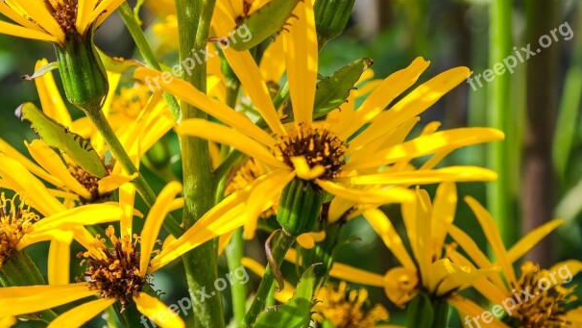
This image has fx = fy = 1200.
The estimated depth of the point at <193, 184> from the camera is 10.1 inches.
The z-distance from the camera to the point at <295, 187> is 9.5 inches.
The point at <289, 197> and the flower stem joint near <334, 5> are 1.8 inches apart.
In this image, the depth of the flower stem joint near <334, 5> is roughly 10.2 inches.
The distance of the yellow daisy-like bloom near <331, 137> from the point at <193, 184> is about 1.2 inches.
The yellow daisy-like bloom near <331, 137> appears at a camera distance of 10.1 inches.
